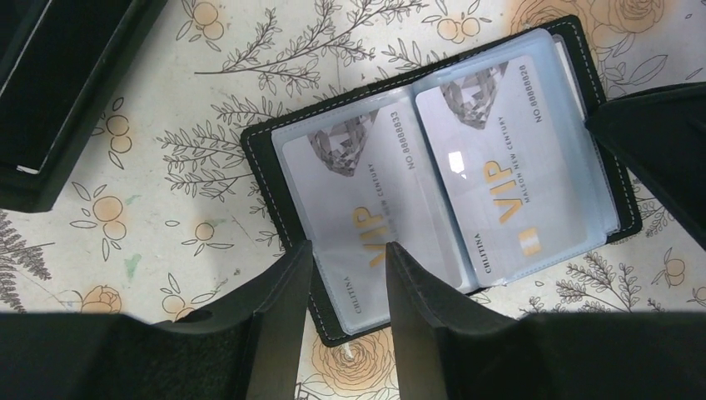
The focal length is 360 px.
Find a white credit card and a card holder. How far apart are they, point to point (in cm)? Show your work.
White credit card: pixel (351, 153), depth ≈ 14.7 cm
Card holder: pixel (564, 28), depth ≈ 15.6 cm
Offset in the image plane ≈ 11.0 cm
Depth offset = 15.6 − 14.7 = 0.9 cm
Distance = √(offset in the image plane² + depth offset²) = √(11.0² + 0.9²) = 11.0 cm
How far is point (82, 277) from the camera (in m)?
0.158
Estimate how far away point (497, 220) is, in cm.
15.2
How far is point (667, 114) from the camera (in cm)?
12.8
